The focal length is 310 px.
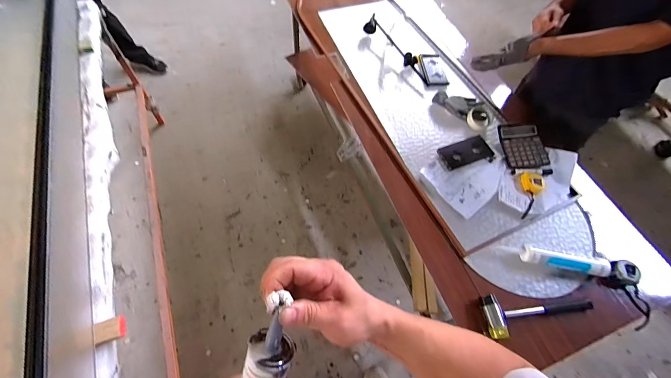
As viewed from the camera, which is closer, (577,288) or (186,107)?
(577,288)

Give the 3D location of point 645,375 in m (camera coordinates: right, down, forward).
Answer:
(1.440, 0.863, 1.422)

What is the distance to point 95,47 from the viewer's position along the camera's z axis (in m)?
1.235

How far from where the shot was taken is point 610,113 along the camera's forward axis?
100.7 centimetres

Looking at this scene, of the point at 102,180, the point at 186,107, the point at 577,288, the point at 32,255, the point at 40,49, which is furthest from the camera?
the point at 186,107

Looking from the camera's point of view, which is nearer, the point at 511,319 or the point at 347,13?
the point at 511,319

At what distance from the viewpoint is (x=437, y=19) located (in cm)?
148.9

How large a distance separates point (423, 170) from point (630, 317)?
66.1 centimetres

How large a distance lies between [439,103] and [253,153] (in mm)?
1216

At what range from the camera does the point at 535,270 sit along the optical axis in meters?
0.847

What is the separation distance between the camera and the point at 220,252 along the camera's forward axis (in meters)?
1.629

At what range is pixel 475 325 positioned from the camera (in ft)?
2.542

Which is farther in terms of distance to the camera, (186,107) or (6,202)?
(186,107)

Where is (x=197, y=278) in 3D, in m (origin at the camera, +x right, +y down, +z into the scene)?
(-0.703, 0.458, 1.563)

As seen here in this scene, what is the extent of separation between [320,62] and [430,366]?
1.724 m

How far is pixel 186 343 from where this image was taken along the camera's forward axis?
55.55 inches

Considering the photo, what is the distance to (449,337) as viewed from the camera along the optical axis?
379mm

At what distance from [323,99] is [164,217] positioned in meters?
1.122

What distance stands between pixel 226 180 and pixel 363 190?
0.858m

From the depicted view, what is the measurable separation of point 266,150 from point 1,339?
57.03 inches

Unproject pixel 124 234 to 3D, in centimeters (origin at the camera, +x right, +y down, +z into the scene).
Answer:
(-111.5, 24.2, 161.9)

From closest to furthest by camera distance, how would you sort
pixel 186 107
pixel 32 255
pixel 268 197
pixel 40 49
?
pixel 32 255
pixel 40 49
pixel 268 197
pixel 186 107

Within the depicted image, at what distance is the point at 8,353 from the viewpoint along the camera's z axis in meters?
0.650
